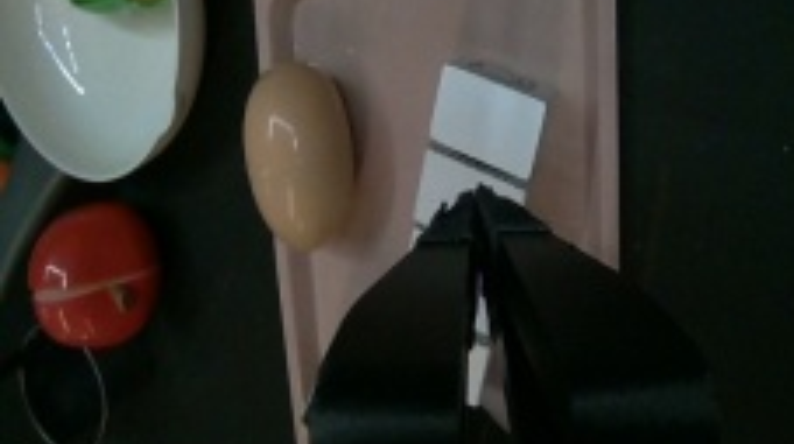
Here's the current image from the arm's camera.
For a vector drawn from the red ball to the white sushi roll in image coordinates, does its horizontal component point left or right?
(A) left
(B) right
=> B
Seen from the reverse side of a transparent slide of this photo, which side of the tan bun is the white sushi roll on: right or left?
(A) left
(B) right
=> A
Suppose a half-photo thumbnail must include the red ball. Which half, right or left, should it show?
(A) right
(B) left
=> B
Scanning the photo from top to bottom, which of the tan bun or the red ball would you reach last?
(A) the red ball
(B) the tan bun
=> A
